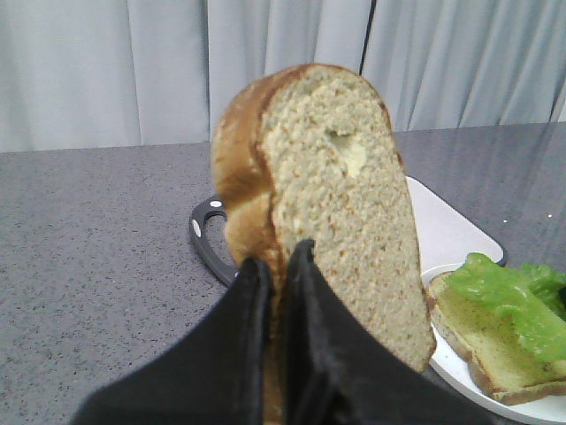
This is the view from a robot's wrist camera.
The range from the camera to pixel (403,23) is 78.9 cm.
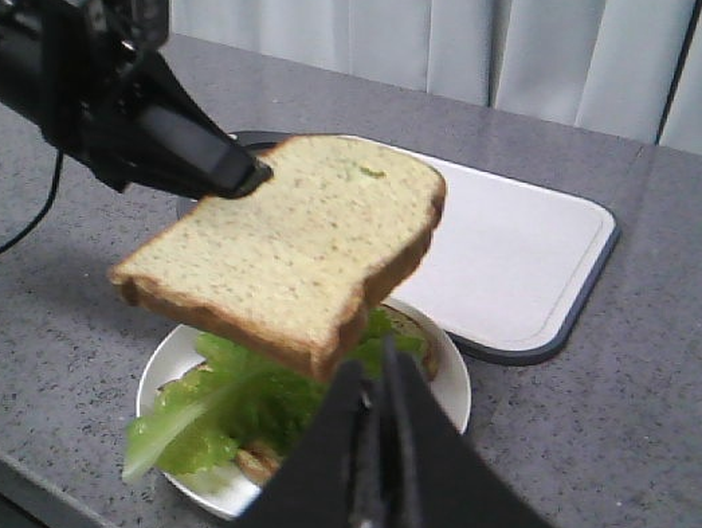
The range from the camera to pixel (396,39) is 81.8 cm.
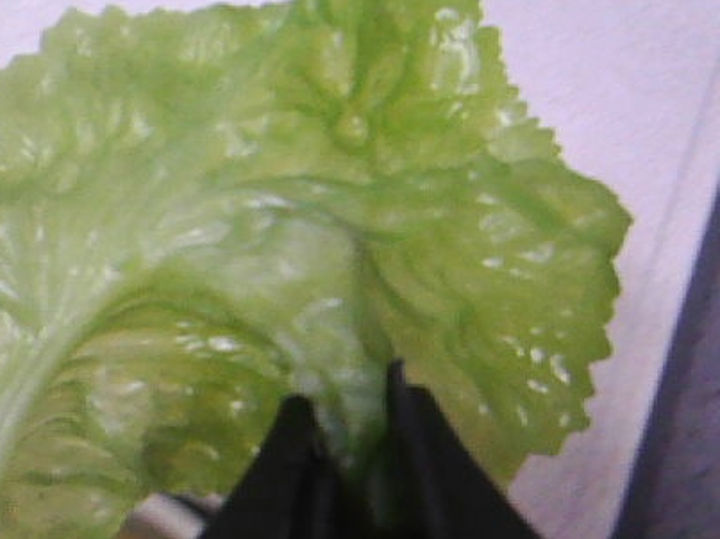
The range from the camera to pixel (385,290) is 12.9 cm.
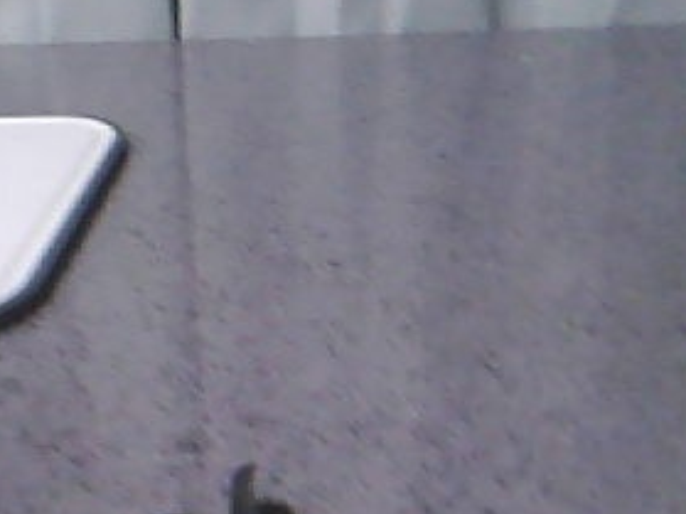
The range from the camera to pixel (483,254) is 46.4 cm.
